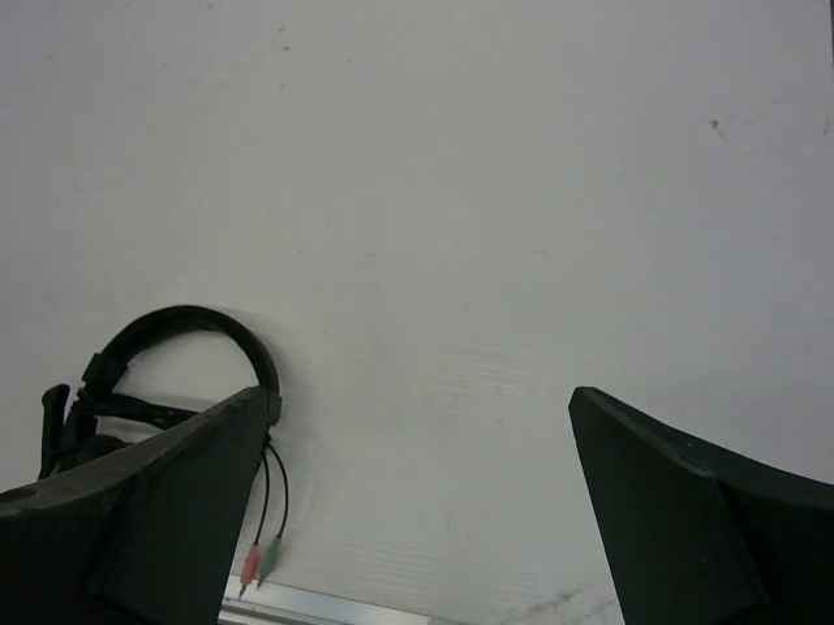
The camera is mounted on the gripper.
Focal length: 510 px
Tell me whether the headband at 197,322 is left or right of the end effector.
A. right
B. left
B
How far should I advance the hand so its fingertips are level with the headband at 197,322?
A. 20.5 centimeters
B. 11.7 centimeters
A
